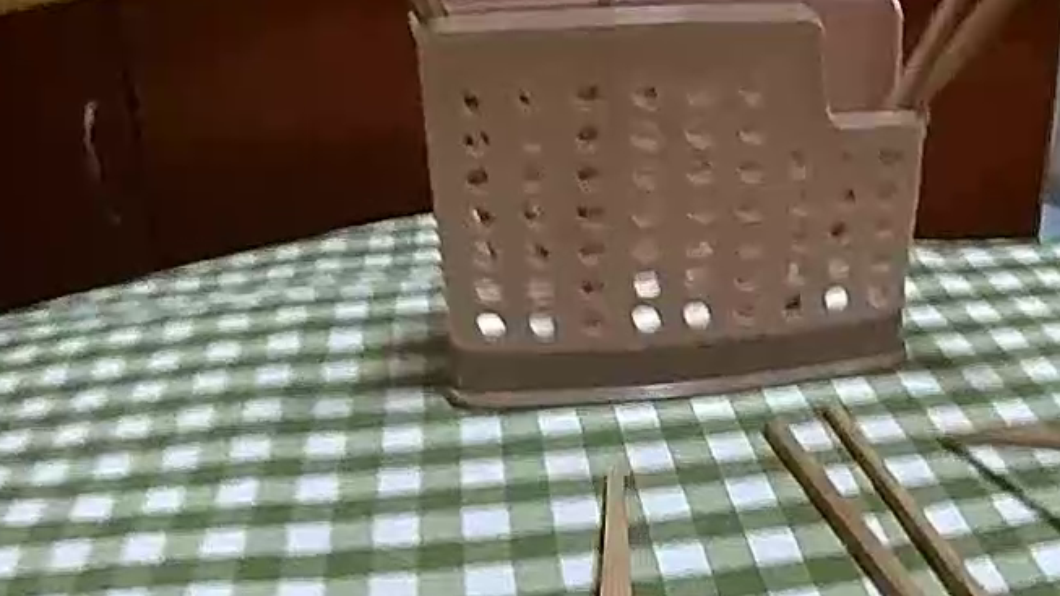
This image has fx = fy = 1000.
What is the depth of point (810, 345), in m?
0.388
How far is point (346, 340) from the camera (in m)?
0.437
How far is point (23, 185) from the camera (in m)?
0.698
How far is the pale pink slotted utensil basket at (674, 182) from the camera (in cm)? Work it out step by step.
Physical size ≈ 18.1 cm
Opposite edges: (434, 204), (920, 171)
Apparent size = √((920 − 434)² + (204 − 171)²) = 487 px
Depth = focal length × physical size ÷ apparent size = 1000 × 18.1 ÷ 487 = 37.2 cm
